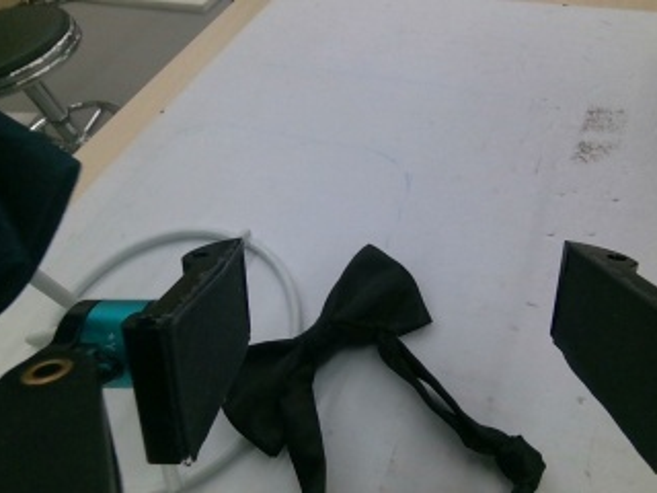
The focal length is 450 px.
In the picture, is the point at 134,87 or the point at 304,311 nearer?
the point at 304,311

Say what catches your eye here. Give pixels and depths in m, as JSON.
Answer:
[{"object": "bow", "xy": [327, 329], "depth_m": 0.193}]

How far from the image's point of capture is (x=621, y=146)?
0.242 meters

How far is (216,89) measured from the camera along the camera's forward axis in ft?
1.126

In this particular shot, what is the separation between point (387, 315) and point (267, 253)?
0.253 ft

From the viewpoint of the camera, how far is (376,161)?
0.886ft

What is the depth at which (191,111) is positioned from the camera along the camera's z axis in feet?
1.091

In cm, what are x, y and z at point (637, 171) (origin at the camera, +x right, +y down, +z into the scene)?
(16.9, -4.1, 23.1)

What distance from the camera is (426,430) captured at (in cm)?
17.7

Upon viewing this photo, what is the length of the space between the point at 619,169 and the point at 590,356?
0.192 m

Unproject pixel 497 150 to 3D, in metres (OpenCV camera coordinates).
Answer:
(0.100, -0.056, 0.257)

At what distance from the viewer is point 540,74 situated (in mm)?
290

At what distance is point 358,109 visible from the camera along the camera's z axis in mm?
301

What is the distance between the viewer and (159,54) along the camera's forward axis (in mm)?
1683

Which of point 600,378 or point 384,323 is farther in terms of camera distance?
point 384,323

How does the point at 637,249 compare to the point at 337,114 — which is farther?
the point at 337,114

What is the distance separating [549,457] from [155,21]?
6.873ft

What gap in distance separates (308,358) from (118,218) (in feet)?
0.539
